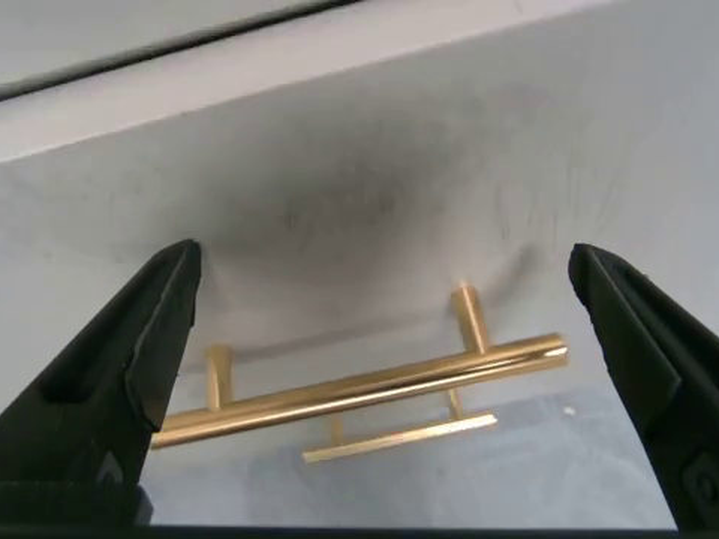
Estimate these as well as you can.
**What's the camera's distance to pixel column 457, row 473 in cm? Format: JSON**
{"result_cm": 58.2}

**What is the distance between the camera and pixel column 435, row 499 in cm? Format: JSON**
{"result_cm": 57.6}

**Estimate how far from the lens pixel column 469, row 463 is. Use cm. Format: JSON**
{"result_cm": 58.3}

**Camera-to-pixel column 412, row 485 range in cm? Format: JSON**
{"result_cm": 58.6}

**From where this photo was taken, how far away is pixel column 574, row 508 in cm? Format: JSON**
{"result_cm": 54.5}

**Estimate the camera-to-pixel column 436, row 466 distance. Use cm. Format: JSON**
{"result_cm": 58.9}

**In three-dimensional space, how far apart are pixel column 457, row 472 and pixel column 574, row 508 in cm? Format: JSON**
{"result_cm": 13.0}

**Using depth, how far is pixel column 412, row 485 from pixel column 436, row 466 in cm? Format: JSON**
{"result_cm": 3.7}

